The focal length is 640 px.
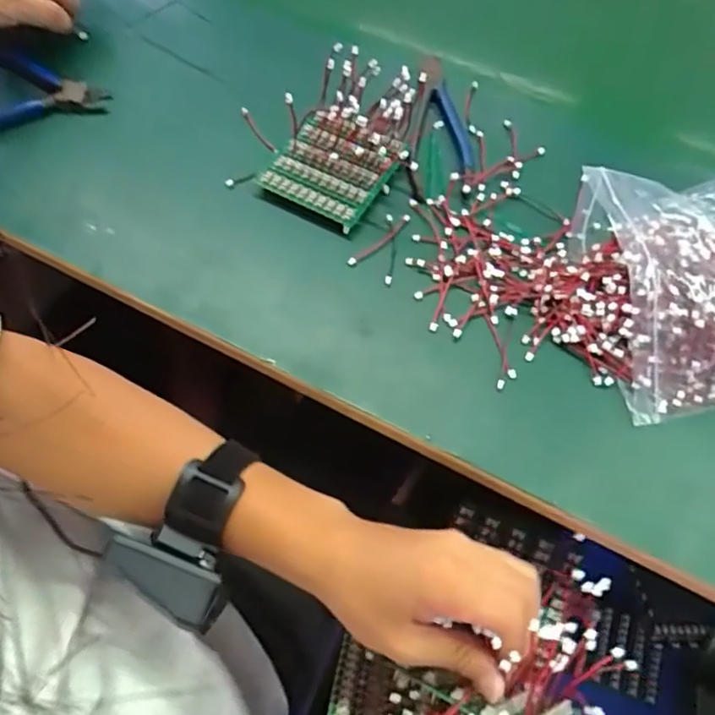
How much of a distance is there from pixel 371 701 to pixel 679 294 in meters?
0.304

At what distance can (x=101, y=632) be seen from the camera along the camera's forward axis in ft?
1.330

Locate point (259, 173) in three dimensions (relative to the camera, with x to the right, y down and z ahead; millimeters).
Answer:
(-71, -133, 463)

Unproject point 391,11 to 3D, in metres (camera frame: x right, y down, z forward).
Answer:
(0.055, -0.561, 1.033)

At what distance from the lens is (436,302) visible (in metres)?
0.417

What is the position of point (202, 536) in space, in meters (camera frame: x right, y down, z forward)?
(-0.086, 0.100, 0.355)

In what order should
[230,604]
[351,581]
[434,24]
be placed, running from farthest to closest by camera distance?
[434,24]
[230,604]
[351,581]

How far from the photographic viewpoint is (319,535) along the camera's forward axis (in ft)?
1.153

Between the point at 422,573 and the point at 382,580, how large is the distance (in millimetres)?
23

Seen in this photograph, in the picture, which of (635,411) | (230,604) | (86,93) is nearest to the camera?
(635,411)

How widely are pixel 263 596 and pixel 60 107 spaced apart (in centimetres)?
41.1

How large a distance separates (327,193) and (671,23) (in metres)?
0.628

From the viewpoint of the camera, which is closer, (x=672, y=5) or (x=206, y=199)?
(x=206, y=199)

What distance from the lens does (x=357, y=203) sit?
1.458ft

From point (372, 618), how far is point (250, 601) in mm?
158

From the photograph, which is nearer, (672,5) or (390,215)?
(390,215)

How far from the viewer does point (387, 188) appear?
45.9cm

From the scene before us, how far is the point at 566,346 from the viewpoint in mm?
398

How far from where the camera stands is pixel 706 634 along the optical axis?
2.068 ft

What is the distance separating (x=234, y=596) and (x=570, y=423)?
0.260 metres

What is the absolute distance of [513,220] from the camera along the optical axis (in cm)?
45.0

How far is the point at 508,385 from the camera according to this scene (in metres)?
0.389

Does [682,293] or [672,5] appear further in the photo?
[672,5]
